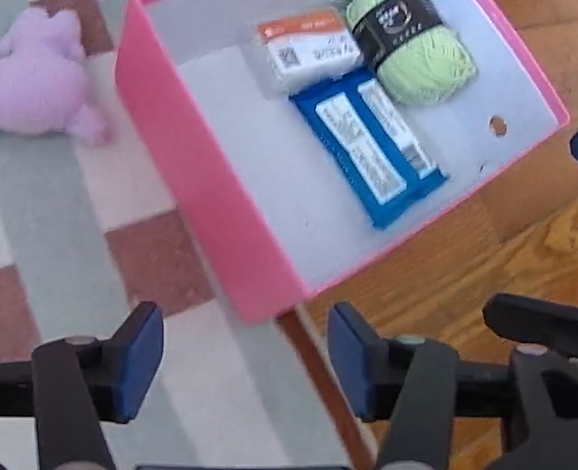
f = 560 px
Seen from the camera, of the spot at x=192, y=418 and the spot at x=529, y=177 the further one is the spot at x=529, y=177.
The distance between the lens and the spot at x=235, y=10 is 38.1 cm.
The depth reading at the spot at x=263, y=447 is 35.8 cm.
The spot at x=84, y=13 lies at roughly 39.8 cm from the camera.
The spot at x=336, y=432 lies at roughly 37.8 cm from the camera.
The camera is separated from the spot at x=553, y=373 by 9.0 cm.
